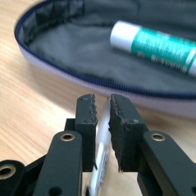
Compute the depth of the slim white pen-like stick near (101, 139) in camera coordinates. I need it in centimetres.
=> The depth is 13.8 centimetres.
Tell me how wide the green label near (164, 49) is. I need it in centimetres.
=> Around 2.5 centimetres across.
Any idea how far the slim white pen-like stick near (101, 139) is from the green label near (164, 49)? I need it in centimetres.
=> Best guess: 9.5 centimetres.
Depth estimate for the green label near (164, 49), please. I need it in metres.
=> It's about 0.156 metres away.
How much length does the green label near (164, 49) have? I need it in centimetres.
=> That's around 5.5 centimetres.
